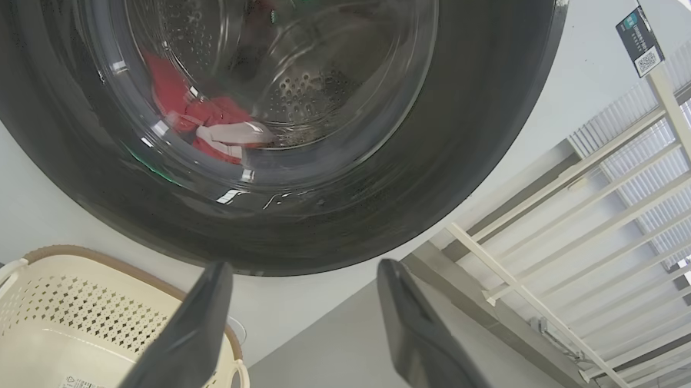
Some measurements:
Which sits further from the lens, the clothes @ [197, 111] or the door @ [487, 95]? the clothes
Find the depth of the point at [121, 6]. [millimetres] 368 mm
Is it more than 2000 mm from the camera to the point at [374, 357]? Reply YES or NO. NO
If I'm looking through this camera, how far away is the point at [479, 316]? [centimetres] 180.8 cm
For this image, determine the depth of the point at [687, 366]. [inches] 89.3 in
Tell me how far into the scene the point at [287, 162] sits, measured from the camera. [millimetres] 456 mm
